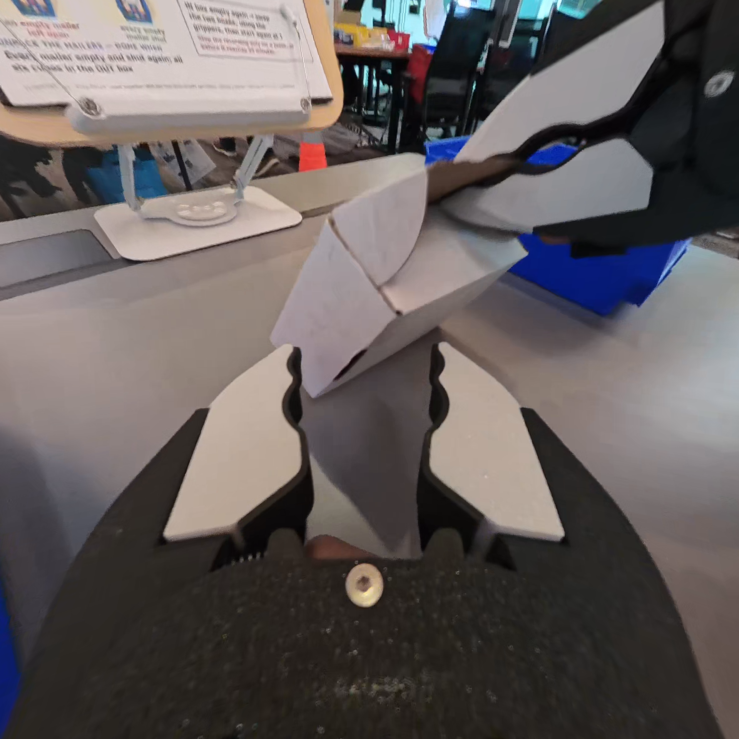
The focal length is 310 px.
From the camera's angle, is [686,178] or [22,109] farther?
[22,109]

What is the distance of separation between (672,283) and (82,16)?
64.8 cm

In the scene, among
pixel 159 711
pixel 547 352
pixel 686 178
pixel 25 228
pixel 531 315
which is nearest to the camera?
pixel 159 711

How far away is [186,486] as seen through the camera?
68 millimetres

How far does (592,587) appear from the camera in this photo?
0.171 feet

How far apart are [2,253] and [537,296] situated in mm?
580

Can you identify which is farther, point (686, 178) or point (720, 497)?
point (720, 497)

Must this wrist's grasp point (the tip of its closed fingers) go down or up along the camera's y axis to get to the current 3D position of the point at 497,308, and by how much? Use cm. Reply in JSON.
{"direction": "up", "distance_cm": 5.5}

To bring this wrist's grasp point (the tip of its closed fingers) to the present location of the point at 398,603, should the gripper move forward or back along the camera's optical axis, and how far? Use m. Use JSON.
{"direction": "back", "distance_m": 0.096}

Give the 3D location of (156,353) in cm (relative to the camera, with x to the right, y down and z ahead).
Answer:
(-17.2, -1.3, 25.0)

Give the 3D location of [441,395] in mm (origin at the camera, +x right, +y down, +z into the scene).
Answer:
(23, 8, 97)

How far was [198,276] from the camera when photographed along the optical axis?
327mm

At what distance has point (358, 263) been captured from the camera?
12.8 centimetres

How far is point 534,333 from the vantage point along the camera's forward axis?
1.007 ft

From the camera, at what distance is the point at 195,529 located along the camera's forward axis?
0.198ft

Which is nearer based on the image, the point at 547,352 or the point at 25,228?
the point at 547,352

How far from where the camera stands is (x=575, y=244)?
0.148 meters

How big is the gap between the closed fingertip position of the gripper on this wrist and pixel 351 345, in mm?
13

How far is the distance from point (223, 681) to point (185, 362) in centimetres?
24.6

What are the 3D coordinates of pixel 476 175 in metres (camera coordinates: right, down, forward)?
(0.051, -0.092, 0.146)

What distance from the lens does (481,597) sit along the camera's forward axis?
47 mm

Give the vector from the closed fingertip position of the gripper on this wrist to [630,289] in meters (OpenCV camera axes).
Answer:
(0.257, -0.069, 0.162)

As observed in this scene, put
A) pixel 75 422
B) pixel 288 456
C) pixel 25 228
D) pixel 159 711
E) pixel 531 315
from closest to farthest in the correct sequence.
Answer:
pixel 159 711 < pixel 288 456 < pixel 75 422 < pixel 531 315 < pixel 25 228

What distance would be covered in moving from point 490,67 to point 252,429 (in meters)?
3.804

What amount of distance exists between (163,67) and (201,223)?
6.05 inches

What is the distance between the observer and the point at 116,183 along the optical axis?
5.421ft

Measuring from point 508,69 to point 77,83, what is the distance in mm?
3698
